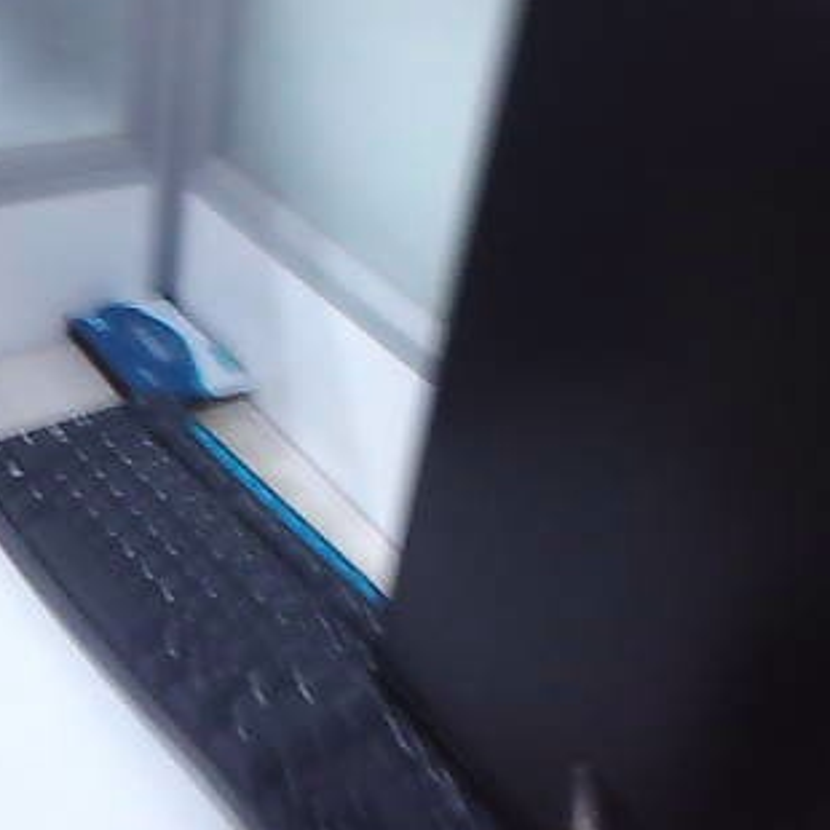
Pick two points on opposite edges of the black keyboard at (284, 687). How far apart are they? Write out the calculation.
True size ≈ 11.1 cm
Endpoints: (192, 766), (356, 627)
Size in the image = √((356 - 192)² + (766 - 627)²) = 215 px
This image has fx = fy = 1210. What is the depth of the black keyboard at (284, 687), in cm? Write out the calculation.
Depth = focal length × true size / size in the image = 1210 × 11.1 / 215 = 62.5 cm
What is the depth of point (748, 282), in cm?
32.7
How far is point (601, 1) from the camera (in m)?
0.35
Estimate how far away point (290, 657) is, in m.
0.61
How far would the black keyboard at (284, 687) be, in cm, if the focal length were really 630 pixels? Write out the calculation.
Depth = focal length × true size / size in the image = 630 × 11.1 / 215 = 32.5 cm
